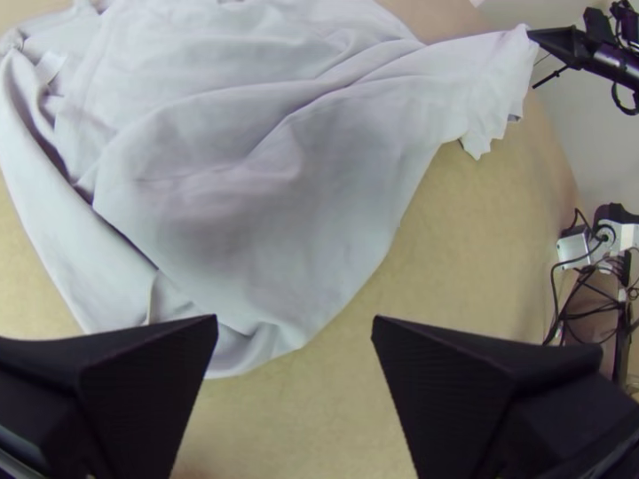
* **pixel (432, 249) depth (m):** 0.274
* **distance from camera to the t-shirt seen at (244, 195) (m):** 0.174
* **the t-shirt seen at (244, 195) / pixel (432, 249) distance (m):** 0.183
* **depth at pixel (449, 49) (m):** 0.256
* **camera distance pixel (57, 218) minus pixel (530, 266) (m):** -0.208
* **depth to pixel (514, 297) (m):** 0.324
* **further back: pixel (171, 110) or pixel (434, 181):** pixel (434, 181)
